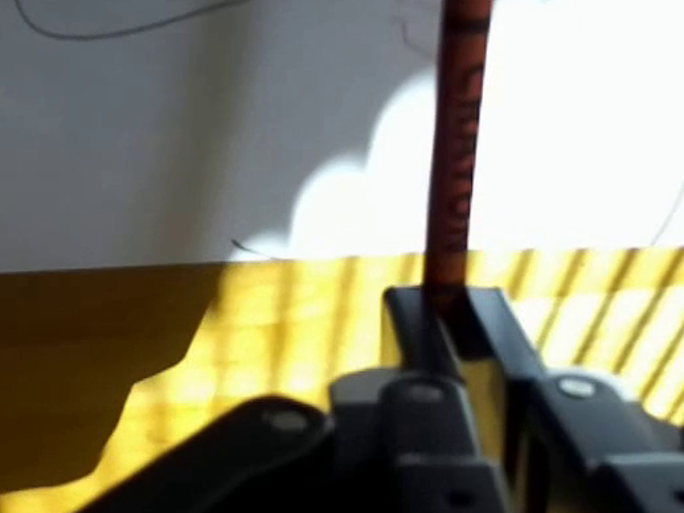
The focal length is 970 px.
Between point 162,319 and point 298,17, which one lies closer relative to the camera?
point 298,17

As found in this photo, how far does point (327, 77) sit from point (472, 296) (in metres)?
0.06

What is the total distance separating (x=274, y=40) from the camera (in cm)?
18.2

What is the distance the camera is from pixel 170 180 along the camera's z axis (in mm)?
201

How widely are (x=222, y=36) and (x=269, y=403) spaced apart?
0.274 feet

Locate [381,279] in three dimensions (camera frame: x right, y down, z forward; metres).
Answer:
(0.010, 0.006, 0.242)

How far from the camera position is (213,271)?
0.23 m

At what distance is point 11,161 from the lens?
18.8 cm

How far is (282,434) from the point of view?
11.6cm

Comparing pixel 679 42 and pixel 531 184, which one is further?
pixel 531 184

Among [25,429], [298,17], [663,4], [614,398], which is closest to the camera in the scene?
[614,398]

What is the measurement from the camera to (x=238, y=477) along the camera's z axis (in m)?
0.11

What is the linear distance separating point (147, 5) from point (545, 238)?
0.394 ft

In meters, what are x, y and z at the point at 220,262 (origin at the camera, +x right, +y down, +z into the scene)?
(-0.028, 0.001, 0.223)

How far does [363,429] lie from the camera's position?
0.13m

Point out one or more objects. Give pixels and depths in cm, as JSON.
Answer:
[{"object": "orange-red crayon", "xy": [461, 77], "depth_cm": 14.7}]

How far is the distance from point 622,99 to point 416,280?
0.07 metres

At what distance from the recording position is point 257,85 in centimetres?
18.9
